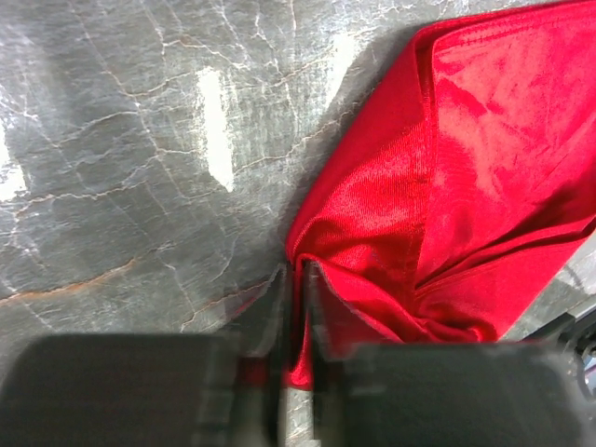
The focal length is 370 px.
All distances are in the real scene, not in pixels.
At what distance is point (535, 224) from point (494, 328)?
7.7 cm

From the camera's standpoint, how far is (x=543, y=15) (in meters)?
0.163

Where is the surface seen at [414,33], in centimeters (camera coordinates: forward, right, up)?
(13.8, 4.2, 7.3)

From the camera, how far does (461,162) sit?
178 mm

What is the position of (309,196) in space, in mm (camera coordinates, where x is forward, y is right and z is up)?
(143, 2, 11)

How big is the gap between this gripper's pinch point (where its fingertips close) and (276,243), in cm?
1.5

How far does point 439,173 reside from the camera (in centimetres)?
17.3

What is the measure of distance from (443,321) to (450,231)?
6.6cm

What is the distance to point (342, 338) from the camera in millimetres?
75

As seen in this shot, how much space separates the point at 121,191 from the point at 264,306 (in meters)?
0.055

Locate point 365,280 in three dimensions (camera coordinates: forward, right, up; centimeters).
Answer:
(17.1, 2.9, -2.6)

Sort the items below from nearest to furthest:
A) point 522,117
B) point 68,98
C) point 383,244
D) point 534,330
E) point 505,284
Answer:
point 68,98
point 383,244
point 522,117
point 505,284
point 534,330

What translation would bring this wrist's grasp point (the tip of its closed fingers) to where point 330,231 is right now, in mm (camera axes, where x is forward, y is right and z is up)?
(0, 13, 16)

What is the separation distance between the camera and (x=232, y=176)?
0.408 feet

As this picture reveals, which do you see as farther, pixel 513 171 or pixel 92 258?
pixel 513 171

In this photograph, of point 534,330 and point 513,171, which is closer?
point 513,171

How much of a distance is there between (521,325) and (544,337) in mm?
67

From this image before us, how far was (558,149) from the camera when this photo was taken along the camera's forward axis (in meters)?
0.221

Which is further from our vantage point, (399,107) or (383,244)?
(383,244)

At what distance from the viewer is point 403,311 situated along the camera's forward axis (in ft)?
0.639

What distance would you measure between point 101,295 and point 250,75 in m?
0.085

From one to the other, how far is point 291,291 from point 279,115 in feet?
0.206

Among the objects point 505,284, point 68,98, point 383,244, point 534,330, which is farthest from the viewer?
point 534,330

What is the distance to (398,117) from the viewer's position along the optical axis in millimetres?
140

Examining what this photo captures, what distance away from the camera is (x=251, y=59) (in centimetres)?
11.1

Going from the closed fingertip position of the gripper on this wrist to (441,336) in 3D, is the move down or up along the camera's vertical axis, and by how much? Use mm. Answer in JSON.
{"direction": "down", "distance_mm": 50}

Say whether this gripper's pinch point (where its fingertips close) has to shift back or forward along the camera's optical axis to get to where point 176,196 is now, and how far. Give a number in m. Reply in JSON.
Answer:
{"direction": "back", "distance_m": 0.032}
